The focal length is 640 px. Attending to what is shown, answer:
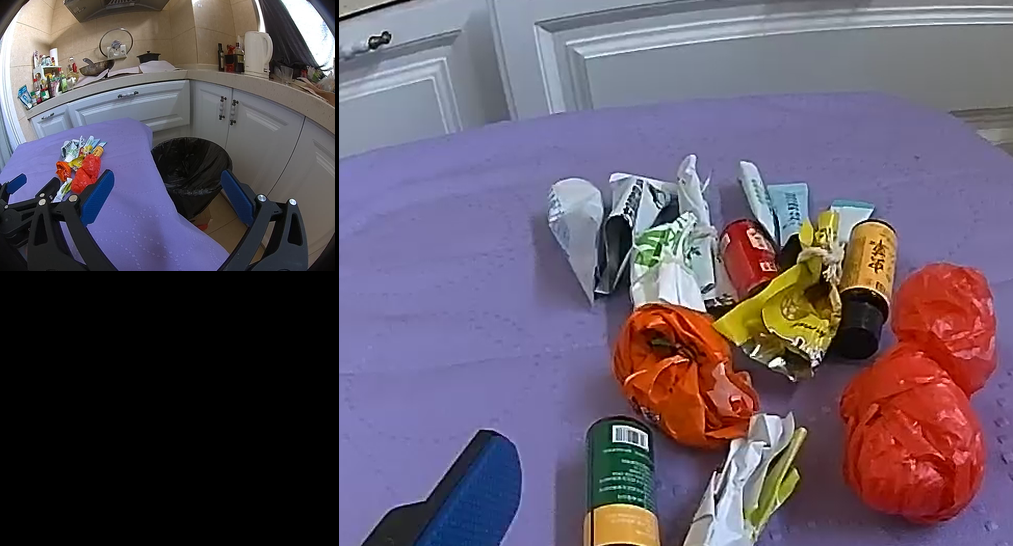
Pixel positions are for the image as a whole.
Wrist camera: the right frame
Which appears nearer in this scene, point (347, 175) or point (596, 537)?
point (596, 537)

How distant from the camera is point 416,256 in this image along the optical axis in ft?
1.21

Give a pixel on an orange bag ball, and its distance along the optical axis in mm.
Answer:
[680,372], 218 mm

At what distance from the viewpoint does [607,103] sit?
70.3cm

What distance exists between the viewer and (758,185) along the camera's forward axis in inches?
13.59

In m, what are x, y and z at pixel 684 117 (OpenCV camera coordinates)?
(0.005, -0.118, 0.478)

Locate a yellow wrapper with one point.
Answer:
[784,316]

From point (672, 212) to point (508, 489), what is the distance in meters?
0.25

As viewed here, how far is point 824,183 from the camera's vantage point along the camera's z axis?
0.37 metres

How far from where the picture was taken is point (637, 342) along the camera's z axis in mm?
227

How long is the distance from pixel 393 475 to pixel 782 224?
0.694 ft

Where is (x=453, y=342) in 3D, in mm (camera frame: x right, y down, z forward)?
(-108, 34, 294)

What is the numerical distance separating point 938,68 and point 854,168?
40.8 centimetres

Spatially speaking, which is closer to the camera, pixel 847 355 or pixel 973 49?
pixel 847 355

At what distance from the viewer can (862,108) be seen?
0.46m

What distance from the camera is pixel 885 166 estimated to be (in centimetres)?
37.9

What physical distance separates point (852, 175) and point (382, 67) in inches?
24.09

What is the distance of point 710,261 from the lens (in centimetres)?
30.4

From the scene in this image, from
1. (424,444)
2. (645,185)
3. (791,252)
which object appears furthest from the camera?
(645,185)
